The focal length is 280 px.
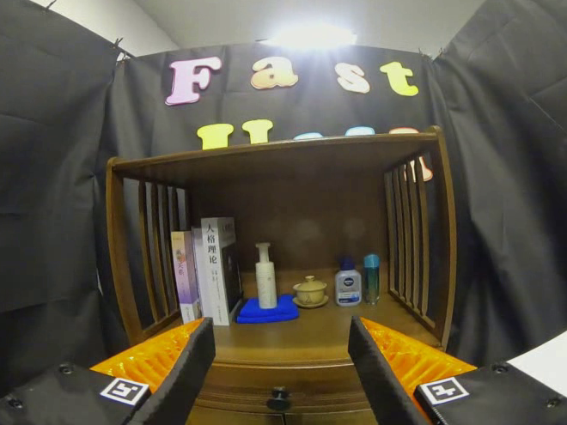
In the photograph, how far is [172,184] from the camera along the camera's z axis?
65.8 cm

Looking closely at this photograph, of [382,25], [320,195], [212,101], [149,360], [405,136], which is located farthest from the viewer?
[382,25]

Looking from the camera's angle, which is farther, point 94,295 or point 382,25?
point 382,25

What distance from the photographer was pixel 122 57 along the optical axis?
119.4 centimetres

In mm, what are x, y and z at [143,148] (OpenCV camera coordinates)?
(-614, -323, 1101)

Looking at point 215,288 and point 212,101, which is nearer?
point 215,288

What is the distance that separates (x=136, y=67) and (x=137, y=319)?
4.526ft

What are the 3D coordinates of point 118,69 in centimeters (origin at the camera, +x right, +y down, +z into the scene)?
(-87.3, -86.7, 111.1)

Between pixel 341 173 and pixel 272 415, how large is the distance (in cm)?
64.5

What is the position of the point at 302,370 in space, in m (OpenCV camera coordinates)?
(0.029, 0.283, 0.374)

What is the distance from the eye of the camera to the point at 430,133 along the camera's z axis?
1.288 feet

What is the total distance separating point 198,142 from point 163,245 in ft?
2.222

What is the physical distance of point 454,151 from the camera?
112.7cm

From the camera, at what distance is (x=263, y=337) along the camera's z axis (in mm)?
493

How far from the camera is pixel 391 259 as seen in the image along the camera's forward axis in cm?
70.2

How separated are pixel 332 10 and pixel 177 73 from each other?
1564mm

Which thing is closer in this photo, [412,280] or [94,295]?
[412,280]

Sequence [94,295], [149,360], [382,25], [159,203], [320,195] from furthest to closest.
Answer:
[382,25] → [94,295] → [320,195] → [159,203] → [149,360]

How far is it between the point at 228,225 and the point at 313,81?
36.52 inches

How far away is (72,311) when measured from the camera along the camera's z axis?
757 millimetres

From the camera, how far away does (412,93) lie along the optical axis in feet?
3.889

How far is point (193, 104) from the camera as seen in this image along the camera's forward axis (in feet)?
3.765

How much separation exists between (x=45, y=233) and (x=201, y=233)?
2.243ft
